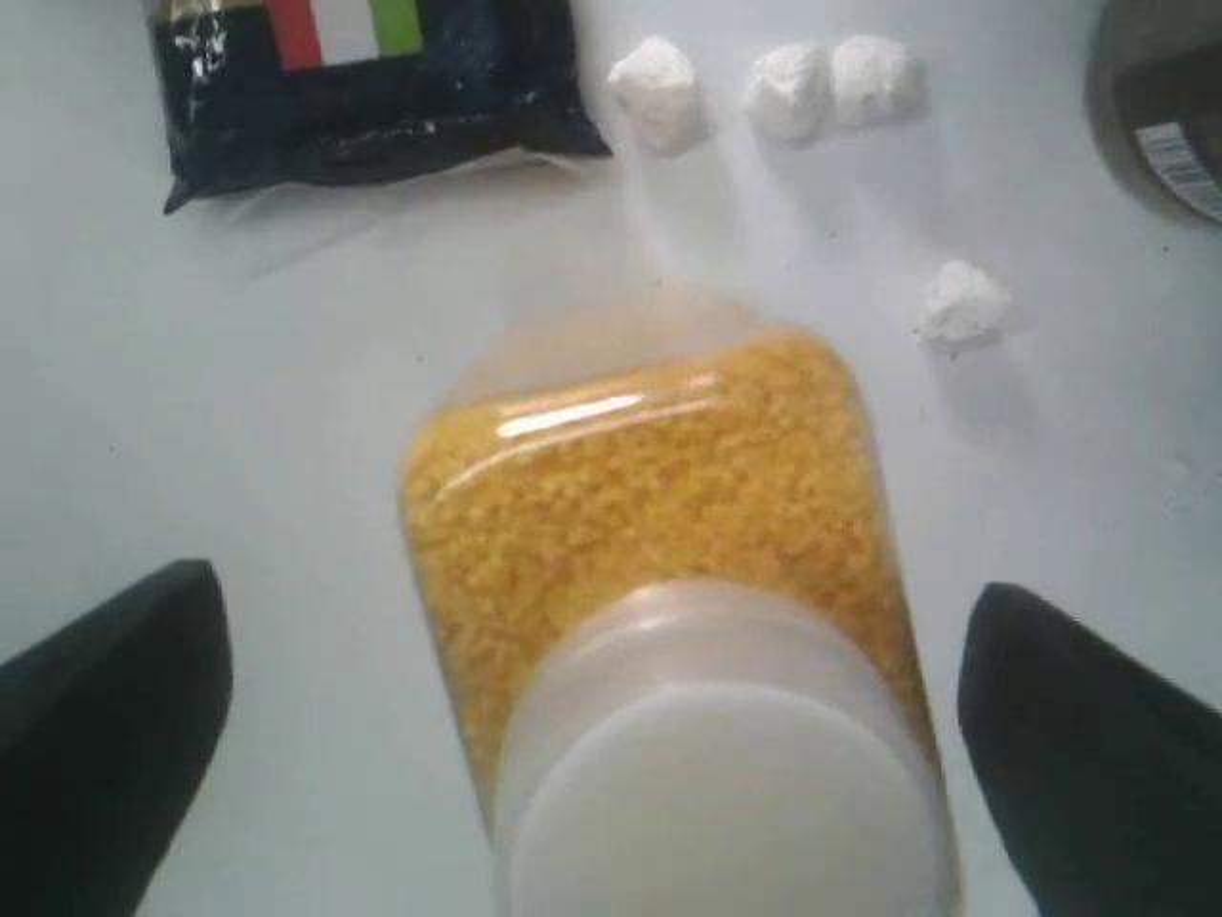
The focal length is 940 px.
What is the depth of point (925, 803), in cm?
7.8
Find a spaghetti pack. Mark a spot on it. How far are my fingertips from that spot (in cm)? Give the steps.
Where the fingertips would meet: pixel (605, 665), depth ≈ 12.0 cm
Spaghetti pack: pixel (365, 86), depth ≈ 20.6 cm
Ahead = object depth - fingertip depth = 20.6 - 12.0 = 8.6 cm
Right of the fingertips ≈ -5.3 cm
Down from the fingertips ≈ -10.3 cm
Distance = √(ahead² + right² + down²) = √(8.6² + (-5.3)² + (-10.3)²) = 14.4 cm
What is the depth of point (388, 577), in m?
0.239
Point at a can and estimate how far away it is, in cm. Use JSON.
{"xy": [1165, 98], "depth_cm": 19.4}
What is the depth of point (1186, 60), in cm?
18.5
